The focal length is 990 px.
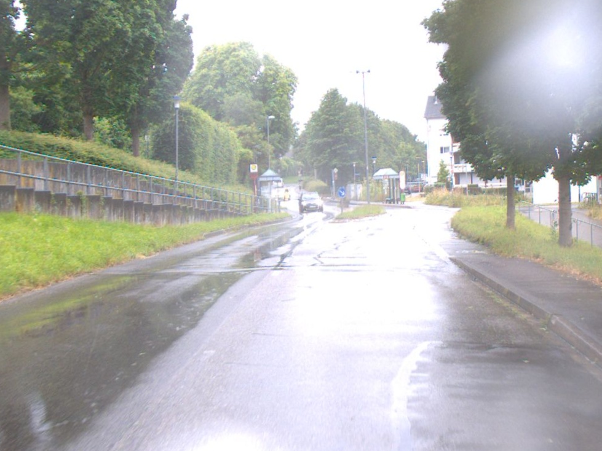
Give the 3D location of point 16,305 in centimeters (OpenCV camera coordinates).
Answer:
(-390, 104, 1399)

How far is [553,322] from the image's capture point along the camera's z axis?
1085 centimetres

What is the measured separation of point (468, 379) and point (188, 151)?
155 feet

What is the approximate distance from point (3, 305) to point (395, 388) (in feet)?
26.7

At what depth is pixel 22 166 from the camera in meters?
27.6

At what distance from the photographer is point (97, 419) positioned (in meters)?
6.64

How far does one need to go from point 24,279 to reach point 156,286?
2009mm

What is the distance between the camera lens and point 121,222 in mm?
27939

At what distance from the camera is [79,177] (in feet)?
104

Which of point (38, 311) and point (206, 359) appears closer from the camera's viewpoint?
point (206, 359)

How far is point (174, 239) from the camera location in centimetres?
2800

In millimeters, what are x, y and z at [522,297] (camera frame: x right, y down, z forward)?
(2911, 909, 12940)

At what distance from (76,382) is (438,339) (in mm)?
3639

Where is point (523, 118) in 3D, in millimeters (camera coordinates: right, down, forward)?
(5720, -2614, 25131)

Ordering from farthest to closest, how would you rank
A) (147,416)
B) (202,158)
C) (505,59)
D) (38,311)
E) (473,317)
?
(202,158) → (505,59) → (38,311) → (473,317) → (147,416)

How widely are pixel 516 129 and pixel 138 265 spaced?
433 inches

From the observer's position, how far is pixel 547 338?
10034 millimetres

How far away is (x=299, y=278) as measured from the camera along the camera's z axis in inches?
657

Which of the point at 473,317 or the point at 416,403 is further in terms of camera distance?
the point at 473,317

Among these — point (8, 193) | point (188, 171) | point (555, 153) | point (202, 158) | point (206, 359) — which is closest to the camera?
point (206, 359)

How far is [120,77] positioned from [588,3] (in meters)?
30.8

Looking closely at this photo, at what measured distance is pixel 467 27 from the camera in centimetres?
2534
